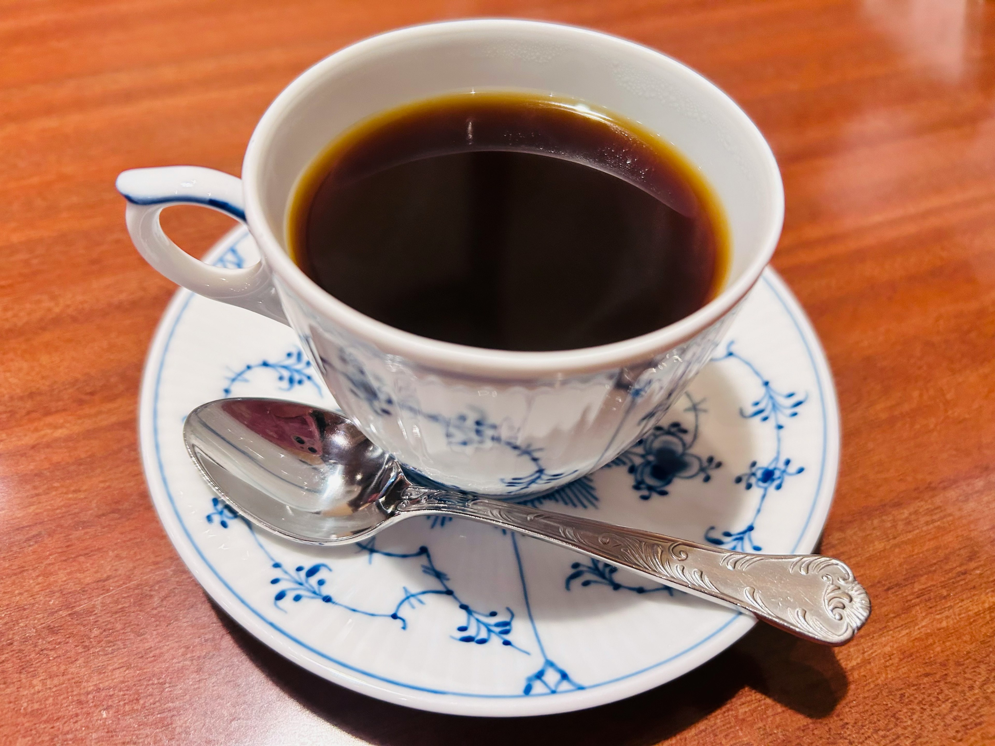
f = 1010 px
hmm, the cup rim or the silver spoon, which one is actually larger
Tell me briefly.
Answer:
Probably the silver spoon.
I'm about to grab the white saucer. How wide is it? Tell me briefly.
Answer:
My estimate is 126 mm.
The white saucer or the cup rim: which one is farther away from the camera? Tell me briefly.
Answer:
The white saucer sits farther back.
